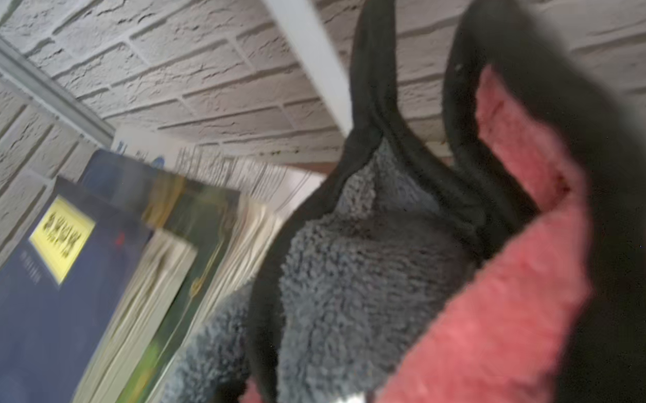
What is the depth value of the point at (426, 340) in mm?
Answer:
53 mm
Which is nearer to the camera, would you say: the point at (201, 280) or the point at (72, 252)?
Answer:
the point at (201, 280)
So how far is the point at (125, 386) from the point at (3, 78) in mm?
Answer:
764 mm
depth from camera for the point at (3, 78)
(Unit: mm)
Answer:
646 mm
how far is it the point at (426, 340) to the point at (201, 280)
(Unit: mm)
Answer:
84 mm
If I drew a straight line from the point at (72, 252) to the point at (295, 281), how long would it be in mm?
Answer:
154 mm
